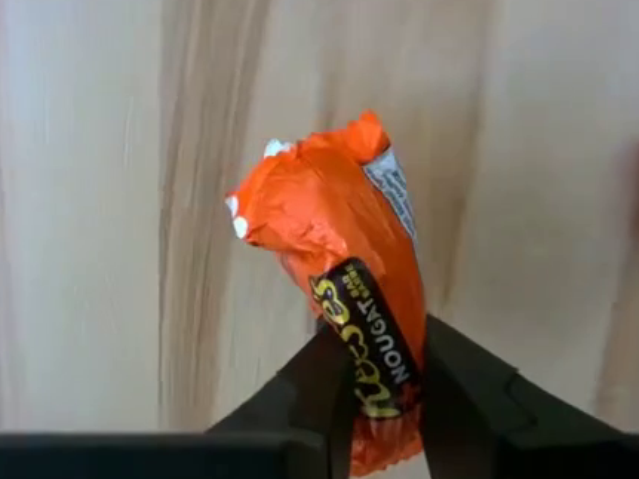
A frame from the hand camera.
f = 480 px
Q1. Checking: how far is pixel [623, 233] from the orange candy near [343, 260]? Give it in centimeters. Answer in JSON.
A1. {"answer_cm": 9.0}

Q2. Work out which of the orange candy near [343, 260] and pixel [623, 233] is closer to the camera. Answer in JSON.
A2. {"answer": "orange candy near [343, 260]"}

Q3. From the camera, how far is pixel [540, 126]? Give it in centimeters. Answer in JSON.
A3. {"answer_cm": 12.6}

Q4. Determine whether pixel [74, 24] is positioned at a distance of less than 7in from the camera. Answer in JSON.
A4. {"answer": true}

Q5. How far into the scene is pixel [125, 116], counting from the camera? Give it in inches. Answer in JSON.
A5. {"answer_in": 5.4}

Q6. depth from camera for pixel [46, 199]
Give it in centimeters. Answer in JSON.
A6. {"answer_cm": 14.4}

